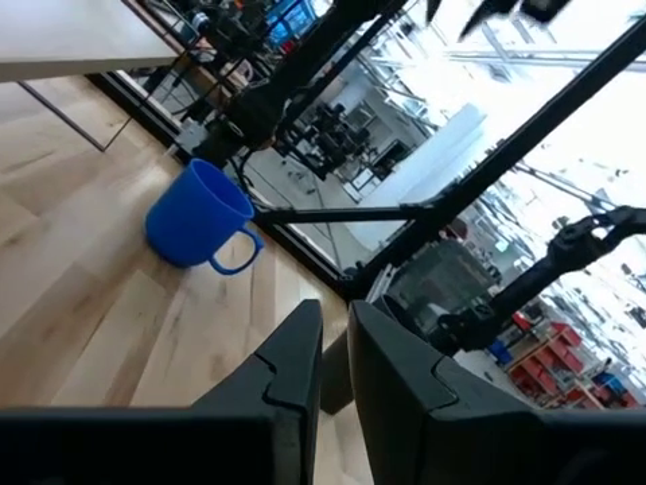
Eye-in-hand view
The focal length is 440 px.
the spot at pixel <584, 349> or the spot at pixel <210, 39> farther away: the spot at pixel <584, 349>
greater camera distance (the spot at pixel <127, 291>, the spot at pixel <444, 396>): the spot at pixel <127, 291>
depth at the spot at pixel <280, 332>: 8 centimeters
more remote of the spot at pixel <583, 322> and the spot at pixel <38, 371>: the spot at pixel <583, 322>
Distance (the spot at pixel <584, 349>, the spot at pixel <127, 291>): 460 centimeters
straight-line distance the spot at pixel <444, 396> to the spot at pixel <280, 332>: 3 centimeters
